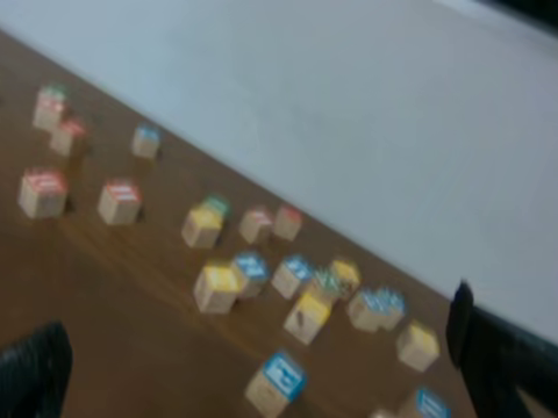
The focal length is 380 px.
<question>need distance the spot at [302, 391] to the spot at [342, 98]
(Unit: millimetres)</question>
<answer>416 millimetres</answer>
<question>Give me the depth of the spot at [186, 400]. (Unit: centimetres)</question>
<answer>27.0 centimetres</answer>
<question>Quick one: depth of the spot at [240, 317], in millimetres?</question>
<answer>366 millimetres</answer>
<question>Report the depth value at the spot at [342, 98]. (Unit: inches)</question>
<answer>22.7 inches</answer>
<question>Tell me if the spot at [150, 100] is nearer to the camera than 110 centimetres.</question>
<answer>yes</answer>
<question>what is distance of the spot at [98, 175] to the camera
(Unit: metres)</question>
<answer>0.445 metres</answer>
